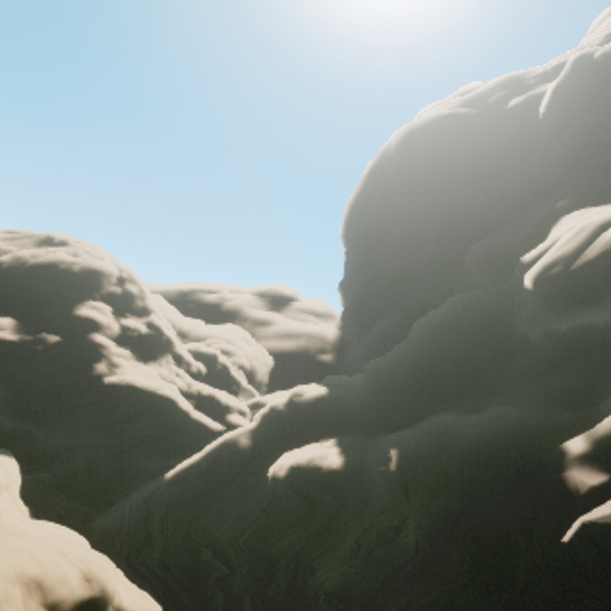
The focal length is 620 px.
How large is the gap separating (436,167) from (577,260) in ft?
119

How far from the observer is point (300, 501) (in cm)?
3643

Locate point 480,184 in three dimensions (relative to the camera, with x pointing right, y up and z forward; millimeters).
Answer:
(15526, 10974, 57628)

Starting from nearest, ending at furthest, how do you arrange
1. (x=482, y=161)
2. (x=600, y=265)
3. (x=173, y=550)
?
(x=600, y=265) < (x=173, y=550) < (x=482, y=161)

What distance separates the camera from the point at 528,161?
51546 mm

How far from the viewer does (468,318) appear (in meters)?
40.9

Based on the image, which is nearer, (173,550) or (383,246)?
(173,550)

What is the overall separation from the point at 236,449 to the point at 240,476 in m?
2.40

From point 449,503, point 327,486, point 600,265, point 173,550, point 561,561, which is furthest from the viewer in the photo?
point 173,550

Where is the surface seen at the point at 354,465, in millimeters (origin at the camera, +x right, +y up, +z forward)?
(2583, -8900, 35239)

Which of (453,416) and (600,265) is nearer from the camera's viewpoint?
(600,265)

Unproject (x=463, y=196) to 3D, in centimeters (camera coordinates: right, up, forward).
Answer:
(1488, 1058, 6131)

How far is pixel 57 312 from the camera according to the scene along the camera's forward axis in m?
42.5

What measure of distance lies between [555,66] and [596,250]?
43.8 metres

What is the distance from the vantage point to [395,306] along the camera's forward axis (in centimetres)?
6532

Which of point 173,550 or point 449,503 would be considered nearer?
point 449,503

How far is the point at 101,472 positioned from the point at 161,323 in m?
13.2

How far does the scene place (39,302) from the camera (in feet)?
138

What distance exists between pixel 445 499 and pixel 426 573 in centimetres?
308

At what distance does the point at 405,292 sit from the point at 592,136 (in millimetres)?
24989

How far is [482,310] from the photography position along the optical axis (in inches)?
1601

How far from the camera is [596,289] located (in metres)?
29.4

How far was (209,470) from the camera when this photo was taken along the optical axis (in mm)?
42765
